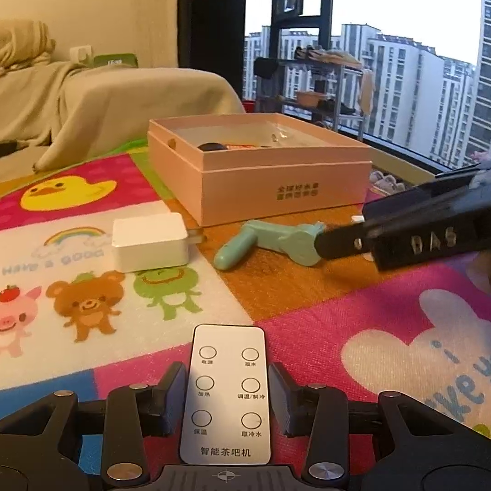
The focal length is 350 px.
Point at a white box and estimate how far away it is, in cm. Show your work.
Pixel: (149, 242)
Endpoints: (111, 247), (187, 237)
Span in pixels = sqrt((187 - 111)**2 + (247 - 237)**2) = 77 px
Actual span ~ 5.4 cm
Depth = focal length * actual span / span in pixels = 350 * 5.4 / 77 = 24.5 cm
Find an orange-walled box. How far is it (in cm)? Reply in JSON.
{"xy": [281, 163], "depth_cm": 29.3}
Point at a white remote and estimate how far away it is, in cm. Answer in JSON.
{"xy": [225, 428], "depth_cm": 13.1}
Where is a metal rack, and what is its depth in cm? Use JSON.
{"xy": [270, 100], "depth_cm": 277.1}
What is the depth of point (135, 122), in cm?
50.0
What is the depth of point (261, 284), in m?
0.24
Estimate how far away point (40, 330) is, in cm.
19.2
